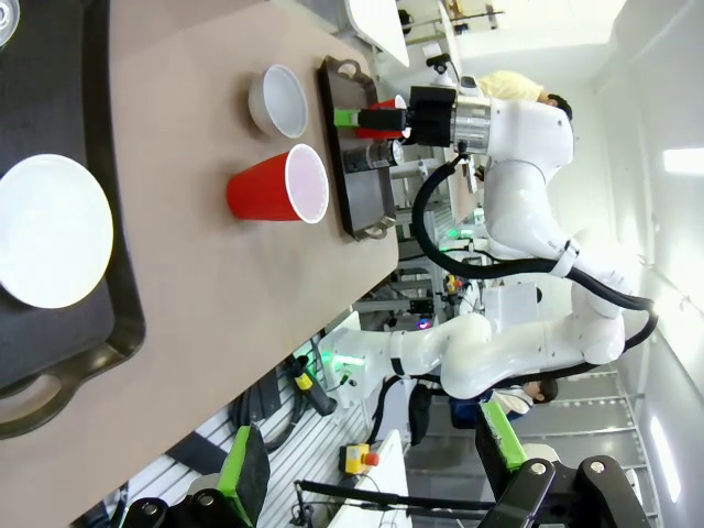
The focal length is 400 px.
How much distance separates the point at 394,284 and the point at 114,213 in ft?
9.214

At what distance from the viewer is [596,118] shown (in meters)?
3.691

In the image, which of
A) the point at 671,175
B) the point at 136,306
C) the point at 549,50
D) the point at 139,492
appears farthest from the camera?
the point at 549,50

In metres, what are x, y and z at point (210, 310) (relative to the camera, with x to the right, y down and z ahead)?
(-0.182, 0.052, 0.526)

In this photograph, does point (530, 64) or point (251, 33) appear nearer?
point (251, 33)

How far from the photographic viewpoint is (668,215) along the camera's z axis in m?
2.807

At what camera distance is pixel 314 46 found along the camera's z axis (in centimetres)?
85.1

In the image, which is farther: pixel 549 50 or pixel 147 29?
pixel 549 50

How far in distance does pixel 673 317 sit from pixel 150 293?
4051mm

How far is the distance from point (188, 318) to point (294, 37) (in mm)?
648

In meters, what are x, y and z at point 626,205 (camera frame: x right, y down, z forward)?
(3.127, -0.745, 3.589)

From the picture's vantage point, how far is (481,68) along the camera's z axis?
3.759 meters

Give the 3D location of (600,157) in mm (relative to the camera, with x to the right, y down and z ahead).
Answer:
(2953, -1319, 3799)

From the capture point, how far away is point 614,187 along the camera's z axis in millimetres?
3813

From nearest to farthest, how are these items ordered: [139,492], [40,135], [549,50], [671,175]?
[40,135] → [139,492] → [671,175] → [549,50]

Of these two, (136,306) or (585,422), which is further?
(585,422)

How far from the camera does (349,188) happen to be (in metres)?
0.882

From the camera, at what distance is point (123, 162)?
380mm

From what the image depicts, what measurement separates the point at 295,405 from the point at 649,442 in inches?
153.82

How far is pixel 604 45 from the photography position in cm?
323.8

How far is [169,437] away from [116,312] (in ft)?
0.562

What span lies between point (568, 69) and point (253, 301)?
15.025 ft

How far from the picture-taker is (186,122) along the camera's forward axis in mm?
480
